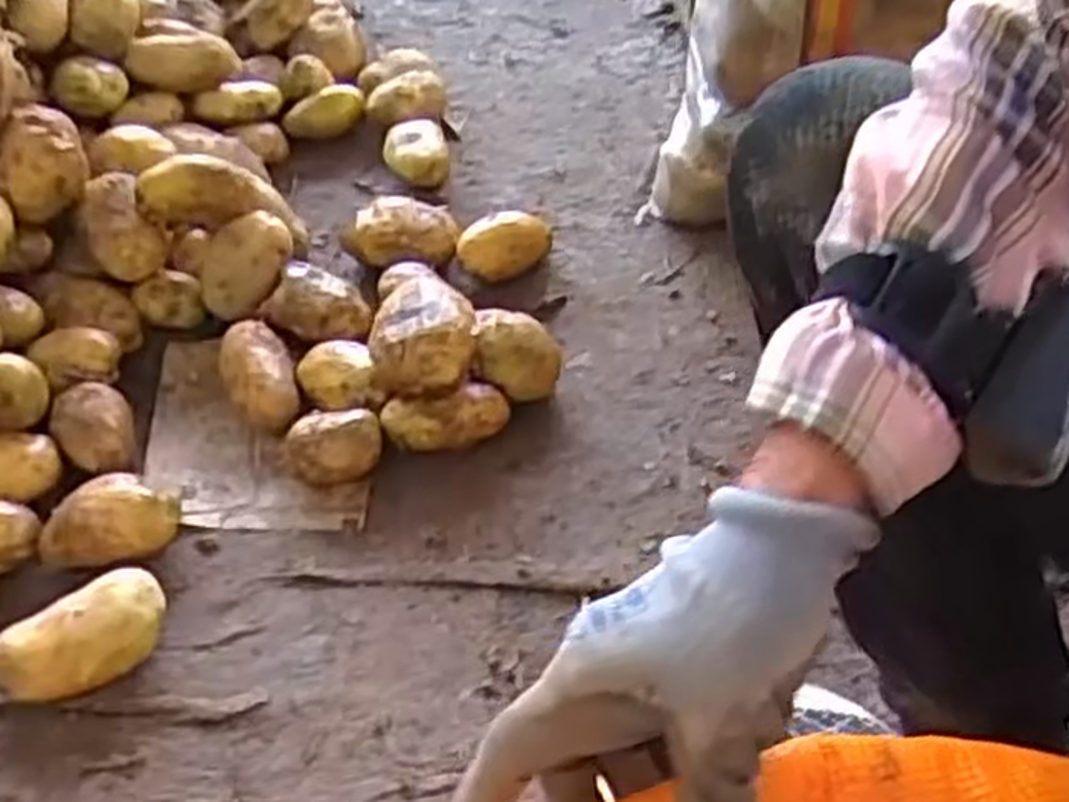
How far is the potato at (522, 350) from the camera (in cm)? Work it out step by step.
Edges: (517, 311), (517, 403)
Actual size ≈ 7.2 cm
Size in pixels = 403 − 311 = 92 px
Focal length ≈ 1120 px
Depth = focal length × actual size / size in pixels = 1120 × 7.2 / 92 = 87.7 cm
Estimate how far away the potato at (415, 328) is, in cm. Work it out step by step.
Edges: (418, 275), (418, 395)
Actual size ≈ 9.0 cm
Size in pixels = 395 − 275 = 120 px
Depth = focal length × actual size / size in pixels = 1120 × 9.0 / 120 = 84.0 cm
